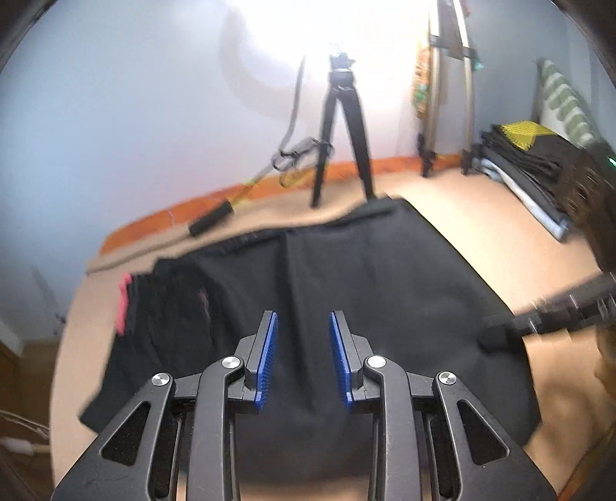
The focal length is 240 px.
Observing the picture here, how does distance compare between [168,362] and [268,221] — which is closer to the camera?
[168,362]

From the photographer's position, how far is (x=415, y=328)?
16.1 centimetres

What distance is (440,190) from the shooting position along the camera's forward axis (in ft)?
1.022

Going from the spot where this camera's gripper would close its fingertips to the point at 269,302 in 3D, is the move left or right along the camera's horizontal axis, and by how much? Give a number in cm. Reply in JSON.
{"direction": "left", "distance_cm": 3.0}

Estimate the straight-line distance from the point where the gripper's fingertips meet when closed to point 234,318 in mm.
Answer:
85

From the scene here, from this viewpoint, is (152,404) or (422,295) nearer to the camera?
(152,404)

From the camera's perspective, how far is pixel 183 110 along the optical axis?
0.885ft

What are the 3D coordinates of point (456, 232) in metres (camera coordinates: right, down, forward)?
(0.181, -0.028, 0.241)

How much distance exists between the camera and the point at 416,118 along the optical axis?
360mm

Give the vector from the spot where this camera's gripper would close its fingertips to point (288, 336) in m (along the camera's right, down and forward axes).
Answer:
(-0.012, 0.026, 0.042)

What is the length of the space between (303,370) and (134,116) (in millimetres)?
402

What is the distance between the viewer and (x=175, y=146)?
11.92 inches

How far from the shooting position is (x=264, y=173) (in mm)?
375

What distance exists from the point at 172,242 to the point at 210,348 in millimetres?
183

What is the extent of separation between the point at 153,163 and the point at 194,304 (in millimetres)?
264

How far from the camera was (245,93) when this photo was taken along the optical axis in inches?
11.02

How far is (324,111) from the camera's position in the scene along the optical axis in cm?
23.1

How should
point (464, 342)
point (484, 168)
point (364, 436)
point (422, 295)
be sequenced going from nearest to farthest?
point (364, 436) < point (464, 342) < point (422, 295) < point (484, 168)

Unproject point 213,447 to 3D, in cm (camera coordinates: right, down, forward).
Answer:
(-2.2, 4.5, 3.9)

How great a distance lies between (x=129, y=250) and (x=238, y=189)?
20.7 centimetres

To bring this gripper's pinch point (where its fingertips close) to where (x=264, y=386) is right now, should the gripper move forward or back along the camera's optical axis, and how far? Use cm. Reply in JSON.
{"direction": "back", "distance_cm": 6.0}

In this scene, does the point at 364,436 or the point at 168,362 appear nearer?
the point at 364,436

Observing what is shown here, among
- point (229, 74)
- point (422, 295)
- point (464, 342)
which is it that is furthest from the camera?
point (229, 74)

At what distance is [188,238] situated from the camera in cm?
28.7

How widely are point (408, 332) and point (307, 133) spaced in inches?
12.80

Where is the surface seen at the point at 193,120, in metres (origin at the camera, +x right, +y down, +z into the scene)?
(-0.168, -0.204, 0.285)

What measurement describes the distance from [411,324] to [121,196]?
1.516ft
